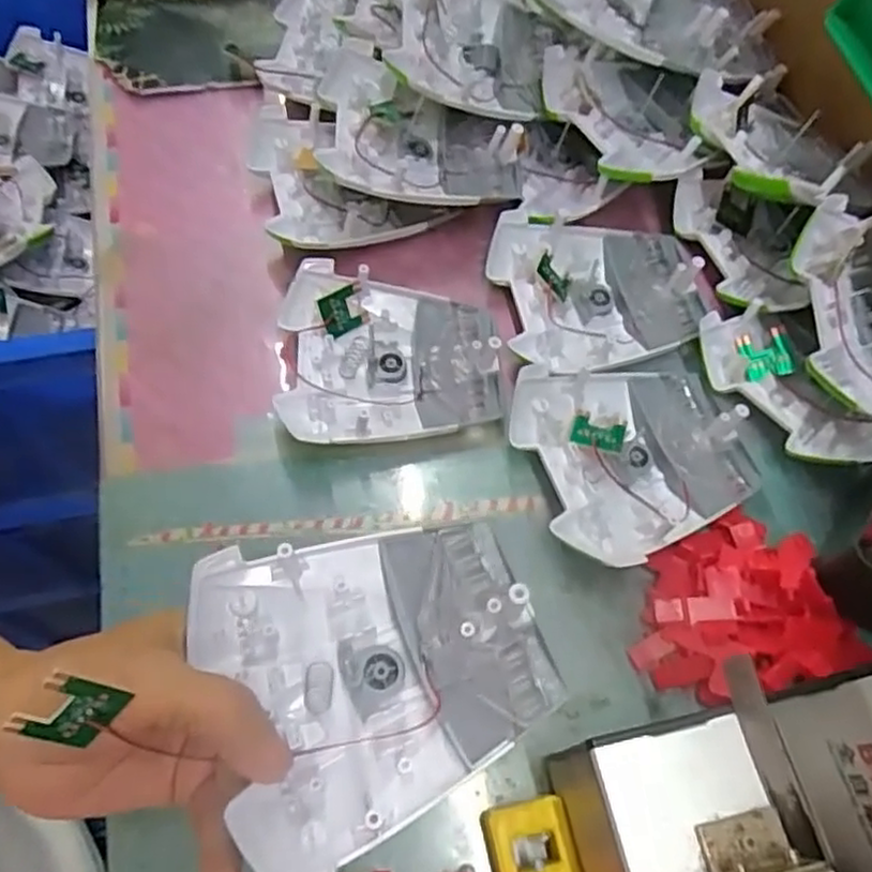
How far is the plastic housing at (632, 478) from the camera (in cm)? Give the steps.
Endpoints: (509, 442), (744, 444)
True size ≈ 10.9 cm
Size in pixels = √((744 − 509)² + (444 − 442)²) = 235 px
Focal length ≈ 740 px
Depth = focal length × true size / size in pixels = 740 × 10.9 / 235 = 34.3 cm
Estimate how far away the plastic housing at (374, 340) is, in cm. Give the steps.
Endpoints: (274, 397), (500, 397)
True size ≈ 11.1 cm
Size in pixels = 500 − 274 = 226 px
Depth = focal length × true size / size in pixels = 740 × 11.1 / 226 = 36.3 cm
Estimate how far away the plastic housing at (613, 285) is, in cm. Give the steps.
Endpoints: (486, 277), (713, 300)
True size ≈ 12.0 cm
Size in pixels = √((713 − 486)² + (300 − 277)²) = 228 px
Depth = focal length × true size / size in pixels = 740 × 12.0 / 228 = 38.9 cm
